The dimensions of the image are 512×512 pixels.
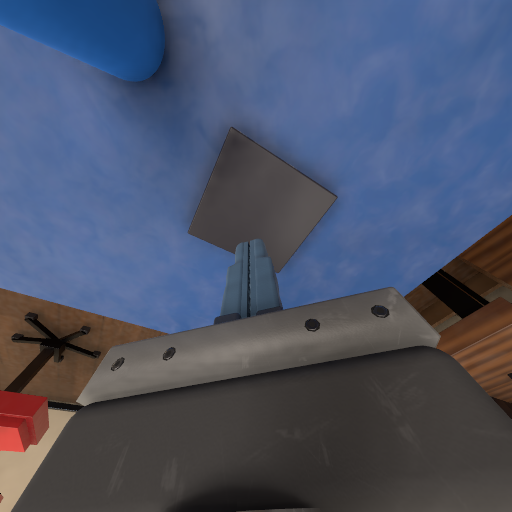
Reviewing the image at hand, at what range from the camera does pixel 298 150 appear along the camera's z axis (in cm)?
20.8

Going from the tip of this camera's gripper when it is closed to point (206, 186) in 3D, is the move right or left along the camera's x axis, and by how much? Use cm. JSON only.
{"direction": "left", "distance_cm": 5.2}

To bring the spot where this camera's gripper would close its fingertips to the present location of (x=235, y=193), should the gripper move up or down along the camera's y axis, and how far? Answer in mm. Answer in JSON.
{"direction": "up", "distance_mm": 67}

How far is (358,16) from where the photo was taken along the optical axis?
0.513 ft

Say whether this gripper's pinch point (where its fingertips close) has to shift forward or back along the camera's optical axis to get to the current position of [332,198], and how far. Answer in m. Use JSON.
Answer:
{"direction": "forward", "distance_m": 0.066}

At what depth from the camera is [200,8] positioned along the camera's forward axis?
5.95 inches

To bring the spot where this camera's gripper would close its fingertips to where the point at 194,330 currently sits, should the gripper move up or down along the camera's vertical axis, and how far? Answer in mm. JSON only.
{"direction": "down", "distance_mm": 33}

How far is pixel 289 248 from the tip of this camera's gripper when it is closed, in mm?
112

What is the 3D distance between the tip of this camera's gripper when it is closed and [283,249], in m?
0.110

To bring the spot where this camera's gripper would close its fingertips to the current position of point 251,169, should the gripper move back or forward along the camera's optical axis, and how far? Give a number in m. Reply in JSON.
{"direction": "forward", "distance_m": 0.046}

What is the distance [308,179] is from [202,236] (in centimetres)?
14.5

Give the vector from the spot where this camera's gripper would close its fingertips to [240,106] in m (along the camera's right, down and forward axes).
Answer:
(-0.012, -0.144, 0.031)

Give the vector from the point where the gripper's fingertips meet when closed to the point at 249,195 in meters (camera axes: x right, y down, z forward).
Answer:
(-0.005, -0.065, 0.061)

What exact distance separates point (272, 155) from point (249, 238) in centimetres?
9.9

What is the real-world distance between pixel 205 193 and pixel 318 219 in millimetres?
140

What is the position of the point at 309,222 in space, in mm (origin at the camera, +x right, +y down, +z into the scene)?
(67, -42, 236)

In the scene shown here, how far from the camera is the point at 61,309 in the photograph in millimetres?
1325

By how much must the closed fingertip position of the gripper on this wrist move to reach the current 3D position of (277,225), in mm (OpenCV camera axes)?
(30, -34, 82)

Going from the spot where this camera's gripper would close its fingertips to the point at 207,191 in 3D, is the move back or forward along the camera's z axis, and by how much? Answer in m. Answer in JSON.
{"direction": "forward", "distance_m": 0.057}

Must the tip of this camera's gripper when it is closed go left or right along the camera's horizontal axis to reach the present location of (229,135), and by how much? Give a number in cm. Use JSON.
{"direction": "left", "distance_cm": 2.3}
